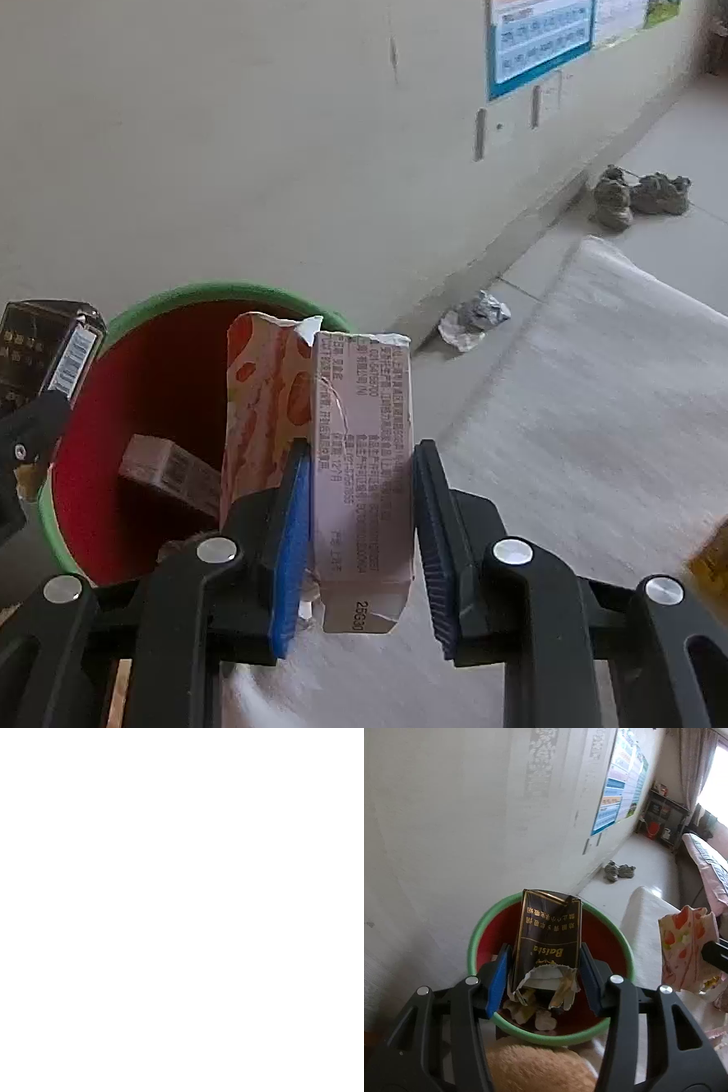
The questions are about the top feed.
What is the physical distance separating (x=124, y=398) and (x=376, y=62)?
16.88 inches

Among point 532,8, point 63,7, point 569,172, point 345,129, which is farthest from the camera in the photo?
point 569,172

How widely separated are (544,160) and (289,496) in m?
0.988

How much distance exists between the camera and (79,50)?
276mm

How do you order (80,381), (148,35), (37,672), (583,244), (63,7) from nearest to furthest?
(37,672) < (80,381) < (63,7) < (148,35) < (583,244)

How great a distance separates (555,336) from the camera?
0.333 m

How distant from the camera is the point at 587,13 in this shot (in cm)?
72.7

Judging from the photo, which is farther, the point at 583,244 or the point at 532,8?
the point at 532,8

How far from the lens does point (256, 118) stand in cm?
43.0

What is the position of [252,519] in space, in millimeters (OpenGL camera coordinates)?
(-21, -29, -91)

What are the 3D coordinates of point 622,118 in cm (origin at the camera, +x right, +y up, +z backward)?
(70.5, 65.3, -112.3)

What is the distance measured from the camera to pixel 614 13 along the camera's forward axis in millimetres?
801

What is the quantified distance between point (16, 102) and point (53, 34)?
0.057 meters

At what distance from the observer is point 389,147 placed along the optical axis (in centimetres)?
58.1

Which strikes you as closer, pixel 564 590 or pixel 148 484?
pixel 564 590

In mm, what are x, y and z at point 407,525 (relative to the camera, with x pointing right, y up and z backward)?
(10, -37, -110)

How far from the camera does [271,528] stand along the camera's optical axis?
87mm

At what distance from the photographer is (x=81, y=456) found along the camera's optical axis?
1.079 feet

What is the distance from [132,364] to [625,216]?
42.48 inches

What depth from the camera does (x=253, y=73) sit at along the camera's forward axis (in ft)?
1.300

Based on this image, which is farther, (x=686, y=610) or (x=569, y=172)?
(x=569, y=172)

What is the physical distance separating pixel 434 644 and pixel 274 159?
1.454 ft

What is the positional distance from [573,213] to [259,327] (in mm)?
1140
